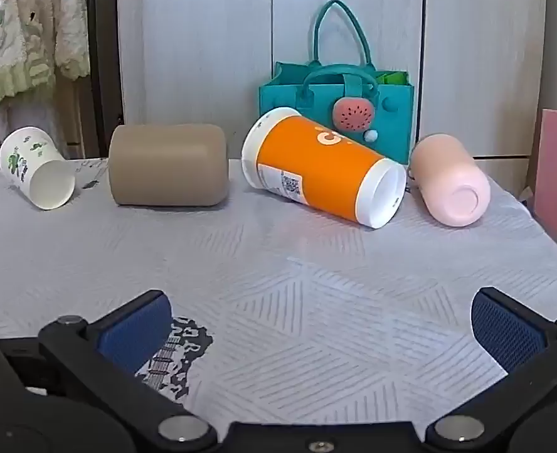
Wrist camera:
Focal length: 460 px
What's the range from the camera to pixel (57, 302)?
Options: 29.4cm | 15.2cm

29.4cm

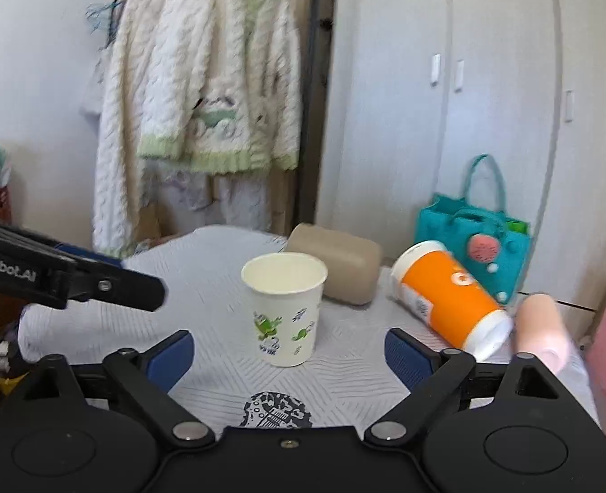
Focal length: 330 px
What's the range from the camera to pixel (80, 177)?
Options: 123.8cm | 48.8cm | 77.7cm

123.8cm

